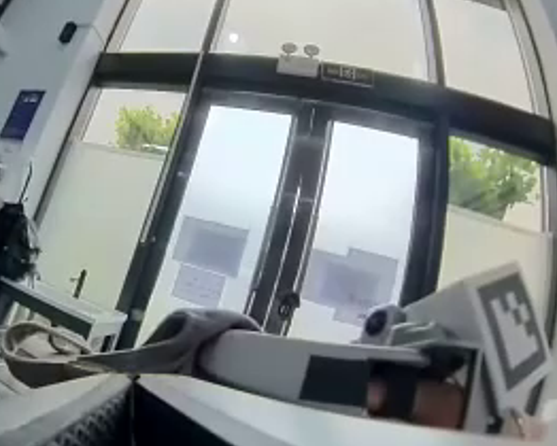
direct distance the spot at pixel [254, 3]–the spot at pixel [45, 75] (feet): 6
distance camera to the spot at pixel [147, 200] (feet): 6
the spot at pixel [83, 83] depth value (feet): 7
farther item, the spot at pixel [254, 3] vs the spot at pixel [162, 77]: spot at pixel [254, 3]
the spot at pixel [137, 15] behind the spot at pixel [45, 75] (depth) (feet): 2
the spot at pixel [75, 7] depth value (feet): 7
